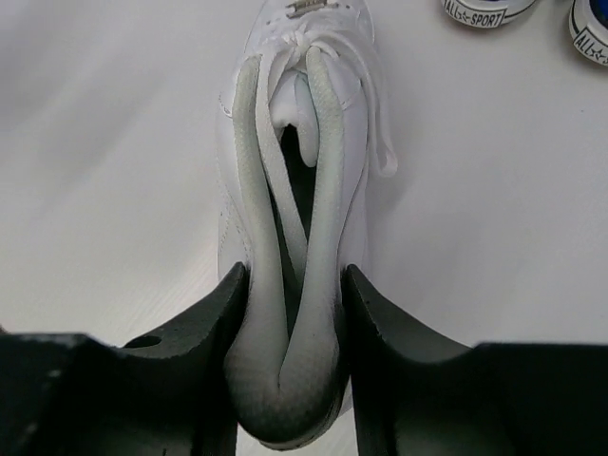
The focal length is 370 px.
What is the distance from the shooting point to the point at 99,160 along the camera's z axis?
0.29 m

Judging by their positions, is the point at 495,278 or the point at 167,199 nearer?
the point at 495,278

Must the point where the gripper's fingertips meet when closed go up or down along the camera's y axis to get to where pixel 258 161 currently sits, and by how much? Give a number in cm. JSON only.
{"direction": "up", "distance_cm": 4.1}

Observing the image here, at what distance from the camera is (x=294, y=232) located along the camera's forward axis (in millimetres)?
125

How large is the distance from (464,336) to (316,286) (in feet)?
0.49

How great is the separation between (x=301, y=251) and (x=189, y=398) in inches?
2.71

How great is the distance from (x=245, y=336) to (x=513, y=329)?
0.606 feet

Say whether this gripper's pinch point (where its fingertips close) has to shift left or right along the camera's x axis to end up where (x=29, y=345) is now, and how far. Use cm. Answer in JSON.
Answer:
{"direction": "left", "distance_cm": 2.3}

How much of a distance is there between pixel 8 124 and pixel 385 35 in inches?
12.79

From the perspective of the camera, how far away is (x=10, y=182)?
303 mm

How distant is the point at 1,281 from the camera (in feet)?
0.92

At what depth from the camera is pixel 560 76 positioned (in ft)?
0.82

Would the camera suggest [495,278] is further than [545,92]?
No

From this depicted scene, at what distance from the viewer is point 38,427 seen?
0.03 metres

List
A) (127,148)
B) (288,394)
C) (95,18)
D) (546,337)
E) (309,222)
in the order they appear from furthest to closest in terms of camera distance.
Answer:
(95,18)
(127,148)
(546,337)
(309,222)
(288,394)

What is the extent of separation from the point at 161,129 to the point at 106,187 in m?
0.06

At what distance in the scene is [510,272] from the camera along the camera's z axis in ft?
0.74

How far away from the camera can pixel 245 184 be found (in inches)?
4.99

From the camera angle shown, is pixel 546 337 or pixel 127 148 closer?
pixel 546 337

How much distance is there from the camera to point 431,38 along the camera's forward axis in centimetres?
27.2

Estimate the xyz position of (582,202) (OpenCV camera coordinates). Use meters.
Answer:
(0.172, -0.015, 0.228)

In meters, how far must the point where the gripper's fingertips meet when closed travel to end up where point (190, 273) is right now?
0.13

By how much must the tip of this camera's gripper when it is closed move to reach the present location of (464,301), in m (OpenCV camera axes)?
(0.099, 0.027, 0.076)

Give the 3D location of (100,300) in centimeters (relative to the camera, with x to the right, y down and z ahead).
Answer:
(-14.7, 5.2, 26.4)

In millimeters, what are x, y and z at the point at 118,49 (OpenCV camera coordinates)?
(-162, -154, 319)

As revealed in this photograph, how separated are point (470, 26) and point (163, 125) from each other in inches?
9.57

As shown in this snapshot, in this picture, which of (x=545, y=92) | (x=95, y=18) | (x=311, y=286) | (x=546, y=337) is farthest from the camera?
(x=95, y=18)
